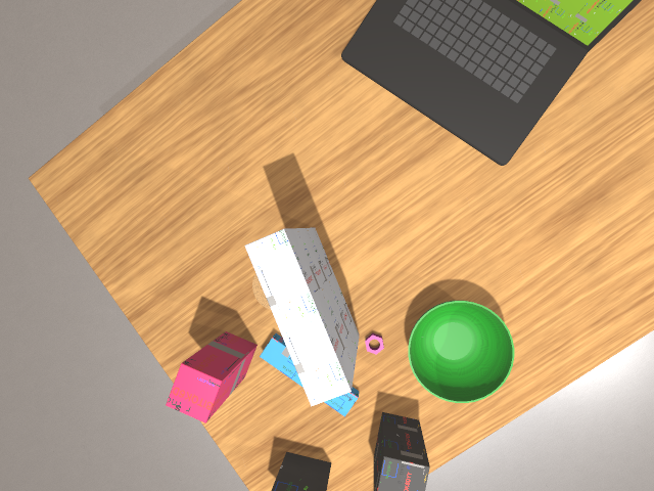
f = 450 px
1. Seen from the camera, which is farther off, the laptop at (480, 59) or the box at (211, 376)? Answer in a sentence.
Seen from the camera, of the laptop at (480, 59) and the box at (211, 376) the further one is the laptop.
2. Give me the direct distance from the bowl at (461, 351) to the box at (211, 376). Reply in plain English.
Straight-line distance, the bowl at (461, 351) to the box at (211, 376): 44.6 cm.
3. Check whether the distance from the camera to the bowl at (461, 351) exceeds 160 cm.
No
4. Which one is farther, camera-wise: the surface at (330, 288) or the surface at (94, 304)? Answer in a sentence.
Of the surface at (330, 288) and the surface at (94, 304), the more remote from the camera is the surface at (94, 304).
